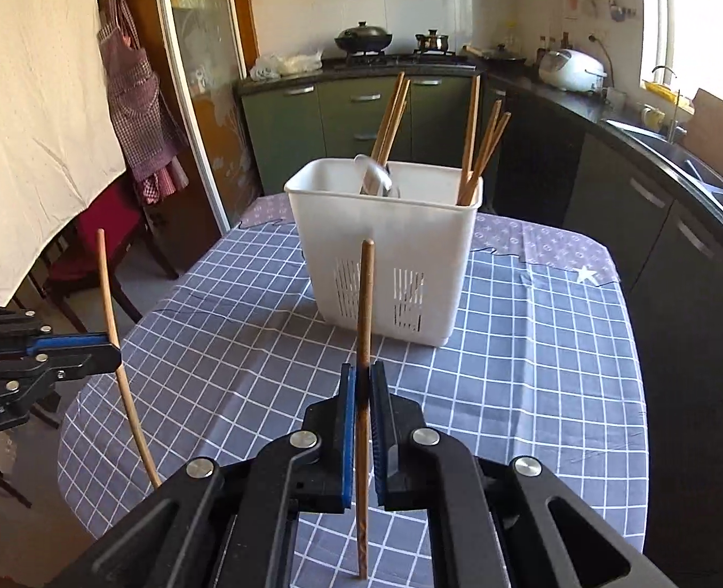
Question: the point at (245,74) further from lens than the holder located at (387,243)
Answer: yes

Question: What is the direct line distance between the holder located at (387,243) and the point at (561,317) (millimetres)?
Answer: 234mm

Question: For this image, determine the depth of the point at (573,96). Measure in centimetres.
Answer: 98.9cm

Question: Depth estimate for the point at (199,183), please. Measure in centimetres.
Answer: 118.9cm

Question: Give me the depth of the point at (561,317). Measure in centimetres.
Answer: 32.5cm

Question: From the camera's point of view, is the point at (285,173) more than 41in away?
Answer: yes

